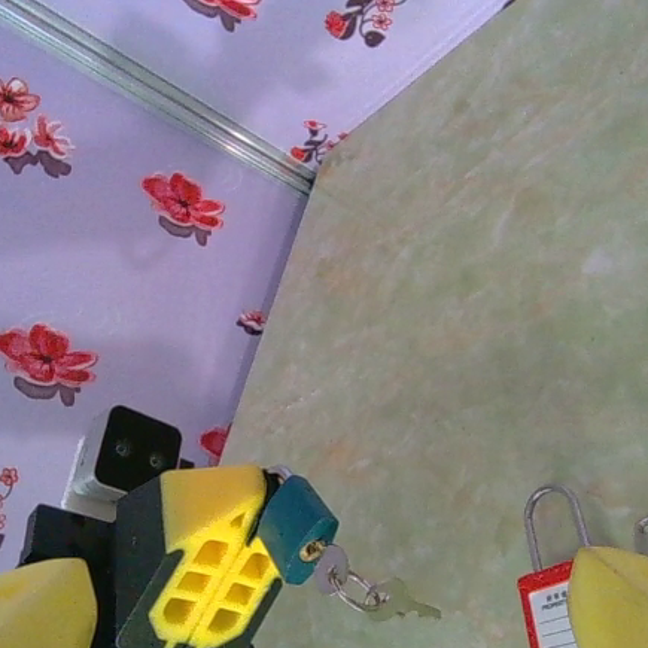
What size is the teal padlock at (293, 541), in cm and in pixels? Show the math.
Real span ≈ 3.0 cm
Opposite edges: (283, 580), (309, 484)
Span in pixels = √((309 - 283)² + (580 - 484)²) = 99 px
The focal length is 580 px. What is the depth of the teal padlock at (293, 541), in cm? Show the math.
Distance = focal length · real span / span in pixels = 580 · 3.0 / 99 = 17.6 cm
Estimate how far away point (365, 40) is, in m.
0.614
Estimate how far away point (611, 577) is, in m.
0.080
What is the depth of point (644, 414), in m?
0.262
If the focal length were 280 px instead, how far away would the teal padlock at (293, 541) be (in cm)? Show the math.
Distance = focal length · real span / span in pixels = 280 · 3.0 / 99 = 8.5 cm
